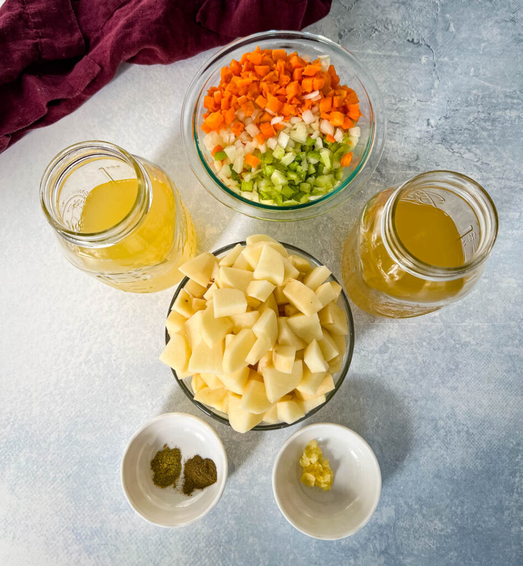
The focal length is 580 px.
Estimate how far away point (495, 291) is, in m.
0.542
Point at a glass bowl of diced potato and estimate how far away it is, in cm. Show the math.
Location: (259, 334)
Endpoints: (226, 246), (292, 423)
Size in pixels = √((292 - 226)² + (423 - 246)²) = 189 px
True size ≈ 14.0 cm
Distance = focal length · true size / size in pixels = 580 · 14.0 / 189 = 43.0 cm
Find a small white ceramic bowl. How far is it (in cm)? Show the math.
Location: (171, 497)
Endpoints: (158, 524), (184, 414)
Size in pixels = √((184 - 158)² + (524 - 414)²) = 113 px
True size ≈ 10.0 cm
Distance = focal length · true size / size in pixels = 580 · 10.0 / 113 = 51.3 cm
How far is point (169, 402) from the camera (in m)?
0.539
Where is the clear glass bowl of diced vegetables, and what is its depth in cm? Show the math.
Location: (283, 124)
Endpoints: (182, 127), (385, 122)
Size in pixels = √((385 - 182)² + (127 - 122)²) = 203 px
True size ≈ 17.1 cm
Distance = focal length · true size / size in pixels = 580 · 17.1 / 203 = 48.9 cm
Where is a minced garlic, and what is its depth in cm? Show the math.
Location: (315, 467)
Endpoints: (308, 444), (324, 491)
Size in pixels = √((324 - 308)² + (491 - 444)²) = 50 px
True size ≈ 4.3 cm
Distance = focal length · true size / size in pixels = 580 · 4.3 / 50 = 49.9 cm
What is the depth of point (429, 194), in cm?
45.4
